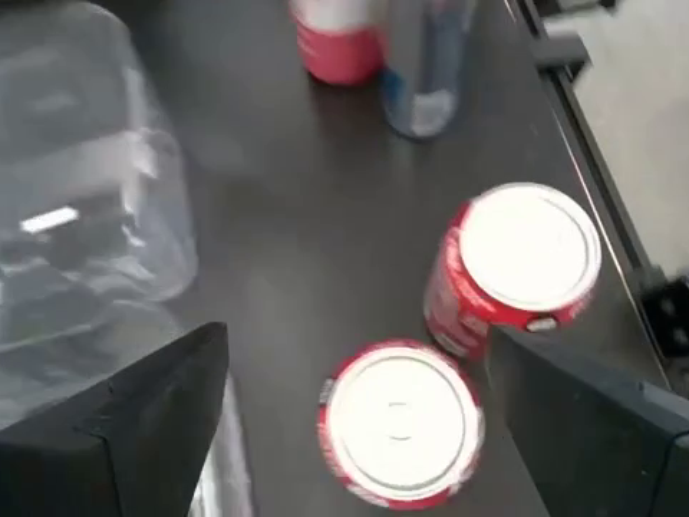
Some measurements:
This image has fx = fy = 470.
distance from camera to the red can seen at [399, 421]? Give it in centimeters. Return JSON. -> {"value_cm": 16.0}
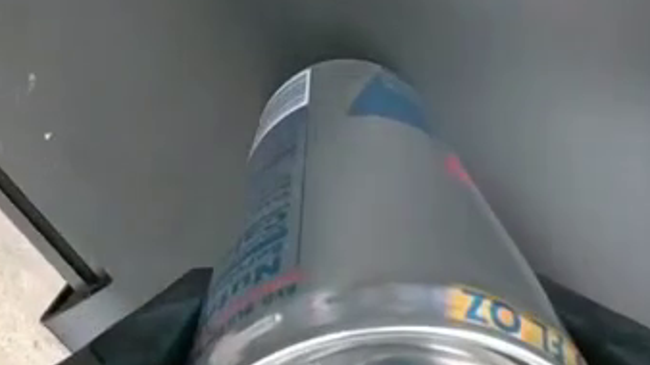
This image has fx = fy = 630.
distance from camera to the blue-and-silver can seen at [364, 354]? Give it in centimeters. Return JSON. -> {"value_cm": 7.0}
